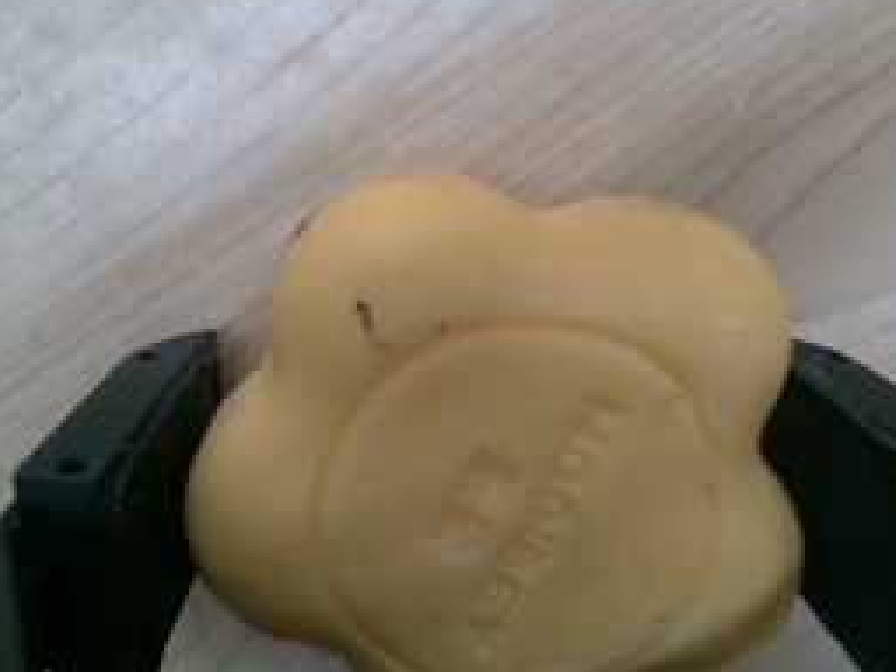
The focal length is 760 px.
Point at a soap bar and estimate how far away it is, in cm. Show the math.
Location: (488, 505)
Opposite edges: (209, 438), (789, 513)
Span in pixels = sqrt((789 - 209)^2 + (513 - 438)^2) = 585 px
Real span ≈ 5.2 cm
Distance = focal length * real span / span in pixels = 760 * 5.2 / 585 = 6.8 cm
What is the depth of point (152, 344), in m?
0.10
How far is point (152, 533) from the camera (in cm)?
7.0
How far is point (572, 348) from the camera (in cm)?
6.1
